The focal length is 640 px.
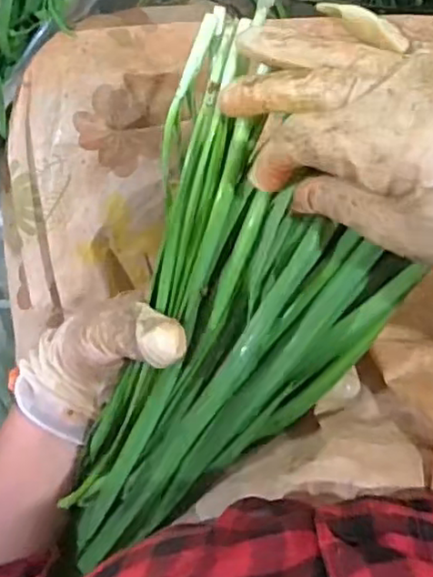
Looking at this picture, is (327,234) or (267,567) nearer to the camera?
(267,567)

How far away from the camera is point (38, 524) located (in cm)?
35.9

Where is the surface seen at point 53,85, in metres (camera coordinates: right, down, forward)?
(-0.106, -0.132, 0.397)

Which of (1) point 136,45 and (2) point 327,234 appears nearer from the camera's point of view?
(2) point 327,234

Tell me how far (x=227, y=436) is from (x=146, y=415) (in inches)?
1.56

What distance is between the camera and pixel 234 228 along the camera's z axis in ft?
0.924

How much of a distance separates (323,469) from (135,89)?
25.5 centimetres

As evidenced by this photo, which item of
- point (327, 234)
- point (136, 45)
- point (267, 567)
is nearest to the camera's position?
point (267, 567)

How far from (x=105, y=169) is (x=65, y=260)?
6.5cm

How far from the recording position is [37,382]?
1.145 feet

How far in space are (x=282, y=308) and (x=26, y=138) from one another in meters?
0.234

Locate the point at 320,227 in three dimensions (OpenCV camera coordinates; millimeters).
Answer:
(45, -27, 273)

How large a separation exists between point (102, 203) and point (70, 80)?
3.21 inches

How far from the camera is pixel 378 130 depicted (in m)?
0.207

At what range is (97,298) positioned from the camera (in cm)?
41.7

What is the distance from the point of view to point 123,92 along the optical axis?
0.402 meters

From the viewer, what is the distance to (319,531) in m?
0.233

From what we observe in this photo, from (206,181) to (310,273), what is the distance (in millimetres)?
62

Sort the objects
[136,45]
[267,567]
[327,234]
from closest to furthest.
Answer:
[267,567] → [327,234] → [136,45]

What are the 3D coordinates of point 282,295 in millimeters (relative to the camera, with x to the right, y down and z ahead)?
(29, 2, 285)

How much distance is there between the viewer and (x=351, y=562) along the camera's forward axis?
21.4 centimetres

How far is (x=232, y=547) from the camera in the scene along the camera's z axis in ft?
0.777
